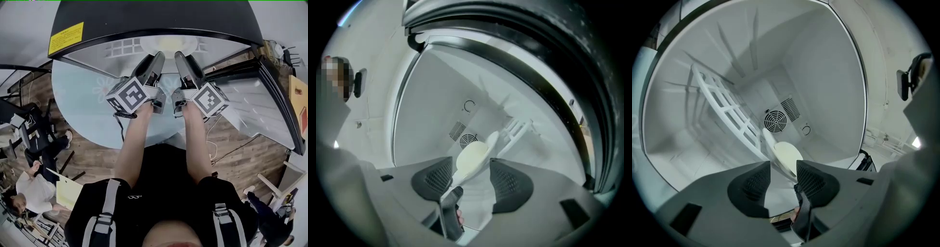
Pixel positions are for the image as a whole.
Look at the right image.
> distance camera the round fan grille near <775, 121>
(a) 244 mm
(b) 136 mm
(a)
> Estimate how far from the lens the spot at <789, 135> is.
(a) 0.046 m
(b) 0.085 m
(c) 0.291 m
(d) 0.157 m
(c)
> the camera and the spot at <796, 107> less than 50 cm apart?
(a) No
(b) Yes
(b)
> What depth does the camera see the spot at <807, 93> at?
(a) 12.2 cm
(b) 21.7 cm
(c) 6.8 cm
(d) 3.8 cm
(b)
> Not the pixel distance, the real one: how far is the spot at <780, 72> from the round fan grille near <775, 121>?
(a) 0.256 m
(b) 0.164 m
(b)
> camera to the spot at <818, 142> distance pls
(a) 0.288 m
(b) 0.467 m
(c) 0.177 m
(a)
